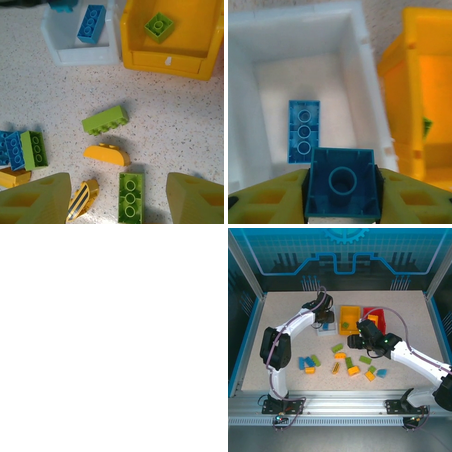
From the wrist cam's viewpoint, getting the tool on the green lego @ (159, 27) means going up.
Compared with the fingertips, the green lego @ (159, 27) sits off to the side by 6.5 centimetres to the right.
Only counting the approach direction, the green lego @ (159, 27) is forward of the fingertip plane by 24.4 centimetres.
